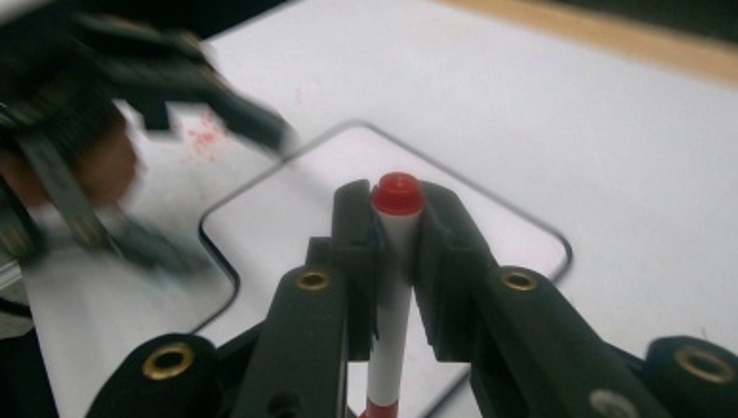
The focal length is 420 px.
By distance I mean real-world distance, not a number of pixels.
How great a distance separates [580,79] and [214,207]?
0.324 m

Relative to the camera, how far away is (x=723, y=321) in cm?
21.3

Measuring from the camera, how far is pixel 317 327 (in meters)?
0.061

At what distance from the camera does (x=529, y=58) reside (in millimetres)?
394

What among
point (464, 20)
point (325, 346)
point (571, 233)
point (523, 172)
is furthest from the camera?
point (464, 20)

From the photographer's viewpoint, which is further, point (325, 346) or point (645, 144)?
point (645, 144)

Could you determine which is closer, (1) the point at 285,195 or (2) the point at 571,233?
(2) the point at 571,233

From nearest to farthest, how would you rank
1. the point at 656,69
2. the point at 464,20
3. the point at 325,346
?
the point at 325,346
the point at 656,69
the point at 464,20

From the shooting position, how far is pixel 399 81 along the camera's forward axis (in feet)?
1.286

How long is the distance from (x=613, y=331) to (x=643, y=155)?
14.5 cm

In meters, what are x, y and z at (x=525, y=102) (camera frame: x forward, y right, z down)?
(0.350, 0.131, -0.090)

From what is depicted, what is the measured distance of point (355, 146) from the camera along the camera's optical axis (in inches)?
13.00

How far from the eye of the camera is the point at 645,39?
41.3 centimetres

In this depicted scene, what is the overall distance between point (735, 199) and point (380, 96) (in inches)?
10.41

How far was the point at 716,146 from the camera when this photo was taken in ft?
0.965

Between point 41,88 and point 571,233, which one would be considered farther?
point 571,233

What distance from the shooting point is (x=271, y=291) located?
0.810ft

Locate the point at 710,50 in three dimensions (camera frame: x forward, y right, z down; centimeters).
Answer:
(38.9, 31.7, -14.7)

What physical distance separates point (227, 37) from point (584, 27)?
405 mm

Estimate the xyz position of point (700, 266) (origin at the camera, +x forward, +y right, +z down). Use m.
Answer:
(0.234, 0.185, 0.032)

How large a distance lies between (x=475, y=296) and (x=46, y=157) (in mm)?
188

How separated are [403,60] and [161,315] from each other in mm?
318

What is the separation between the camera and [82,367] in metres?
0.228
